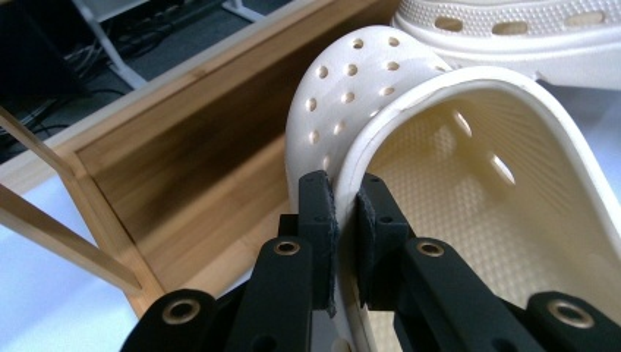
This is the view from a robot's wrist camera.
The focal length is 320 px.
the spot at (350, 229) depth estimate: 0.09 metres
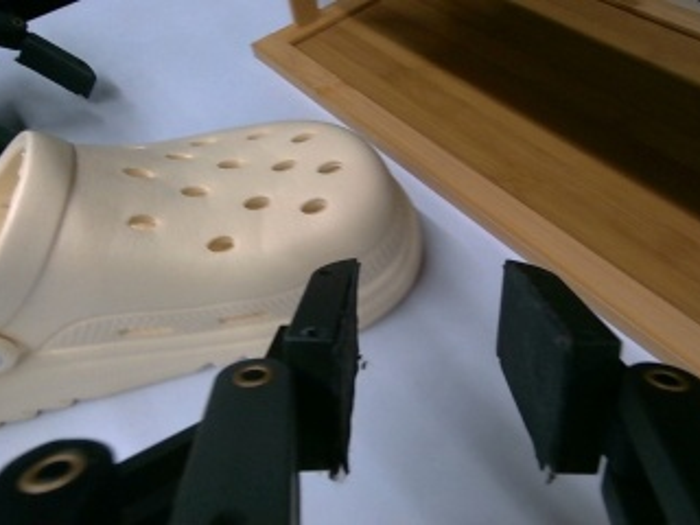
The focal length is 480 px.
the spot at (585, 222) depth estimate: 0.23 metres
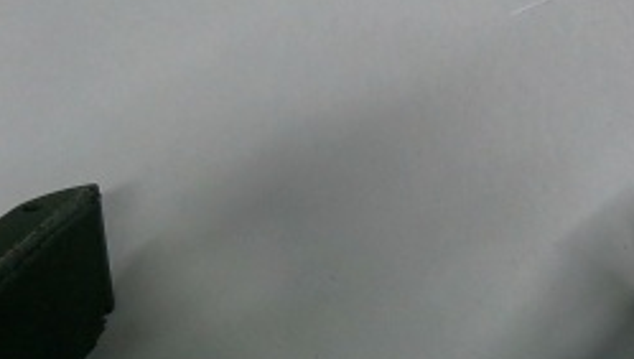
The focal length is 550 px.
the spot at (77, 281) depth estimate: 0.08 metres
